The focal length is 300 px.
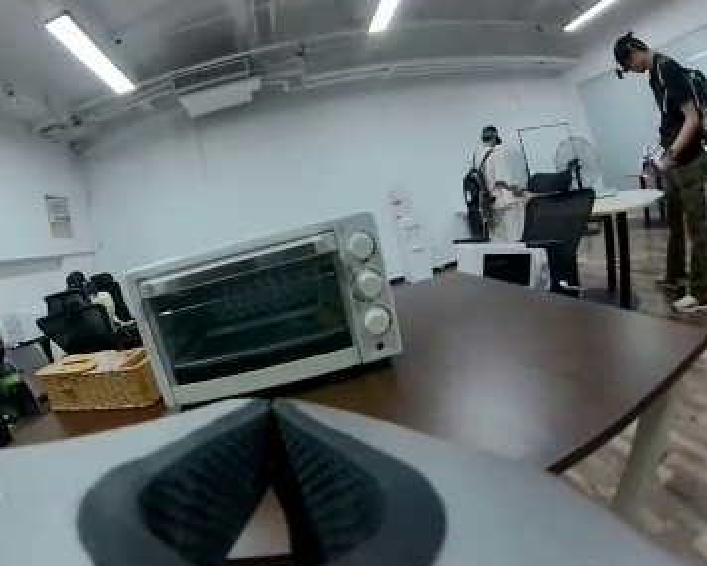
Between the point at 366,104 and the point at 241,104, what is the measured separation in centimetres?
170.9

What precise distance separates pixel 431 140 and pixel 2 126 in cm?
533.9

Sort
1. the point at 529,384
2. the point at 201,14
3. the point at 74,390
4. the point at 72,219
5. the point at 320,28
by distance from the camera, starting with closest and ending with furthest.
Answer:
1. the point at 529,384
2. the point at 74,390
3. the point at 201,14
4. the point at 72,219
5. the point at 320,28

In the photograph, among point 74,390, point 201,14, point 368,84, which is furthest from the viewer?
point 368,84

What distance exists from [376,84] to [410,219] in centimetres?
195.7

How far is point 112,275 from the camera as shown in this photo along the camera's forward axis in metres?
3.207

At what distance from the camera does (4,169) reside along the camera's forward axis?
1557mm

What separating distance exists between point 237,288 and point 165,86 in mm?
3594

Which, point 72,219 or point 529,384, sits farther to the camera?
point 72,219

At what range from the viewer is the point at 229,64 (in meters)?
2.586

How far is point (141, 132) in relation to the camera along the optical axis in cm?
306.7

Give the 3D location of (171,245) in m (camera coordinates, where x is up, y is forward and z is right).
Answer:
(0.471, 3.389, -2.338)

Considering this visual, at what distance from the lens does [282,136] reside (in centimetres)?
357.4

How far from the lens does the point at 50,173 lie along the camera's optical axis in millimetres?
2247

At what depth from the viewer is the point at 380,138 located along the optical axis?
12.743 feet

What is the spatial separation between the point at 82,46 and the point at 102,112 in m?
1.515

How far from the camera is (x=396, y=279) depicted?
422.2 centimetres

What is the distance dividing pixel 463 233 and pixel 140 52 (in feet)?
15.699

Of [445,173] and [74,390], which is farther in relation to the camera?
[445,173]

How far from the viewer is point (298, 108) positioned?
3.572 metres

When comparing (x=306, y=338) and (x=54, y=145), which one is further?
(x=54, y=145)

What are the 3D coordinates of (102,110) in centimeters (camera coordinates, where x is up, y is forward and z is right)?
(203.5, 234.2, -282.8)

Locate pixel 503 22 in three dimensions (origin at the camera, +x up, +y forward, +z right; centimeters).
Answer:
(354.3, 338.0, 238.1)
